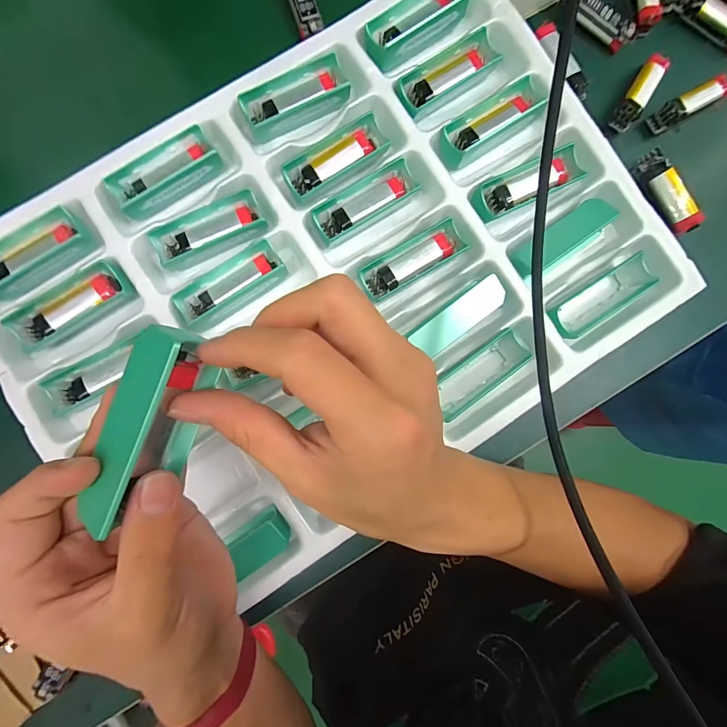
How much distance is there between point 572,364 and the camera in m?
0.269

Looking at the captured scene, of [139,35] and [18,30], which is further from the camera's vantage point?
[139,35]

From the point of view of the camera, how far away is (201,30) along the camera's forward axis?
2.689 ft

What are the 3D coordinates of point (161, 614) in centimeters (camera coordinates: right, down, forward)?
(-7.8, 9.6, 14.4)

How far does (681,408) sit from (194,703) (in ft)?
2.592

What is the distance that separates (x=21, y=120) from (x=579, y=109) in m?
0.891

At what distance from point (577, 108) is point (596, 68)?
0.242 ft

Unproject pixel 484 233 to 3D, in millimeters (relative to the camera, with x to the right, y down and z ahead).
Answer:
(89, -96, 276)

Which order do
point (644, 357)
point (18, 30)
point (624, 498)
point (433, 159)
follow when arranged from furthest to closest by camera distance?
point (18, 30)
point (644, 357)
point (433, 159)
point (624, 498)

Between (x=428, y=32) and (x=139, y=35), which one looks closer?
(x=428, y=32)

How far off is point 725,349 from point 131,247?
2.457 feet

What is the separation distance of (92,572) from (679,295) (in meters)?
0.392

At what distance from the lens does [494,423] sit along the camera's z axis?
265 mm

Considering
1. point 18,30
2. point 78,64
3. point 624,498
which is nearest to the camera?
point 624,498

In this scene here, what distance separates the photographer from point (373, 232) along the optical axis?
29.3 cm

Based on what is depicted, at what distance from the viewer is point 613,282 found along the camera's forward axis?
0.298 meters

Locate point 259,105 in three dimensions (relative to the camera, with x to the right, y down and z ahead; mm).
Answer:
(-77, -191, 278)

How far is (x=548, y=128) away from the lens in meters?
0.191

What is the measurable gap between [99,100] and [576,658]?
110.5 cm

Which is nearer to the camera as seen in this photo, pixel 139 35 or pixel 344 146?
pixel 344 146

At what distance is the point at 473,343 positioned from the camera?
0.910ft

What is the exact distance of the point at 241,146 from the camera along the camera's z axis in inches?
10.75

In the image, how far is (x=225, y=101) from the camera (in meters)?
0.273
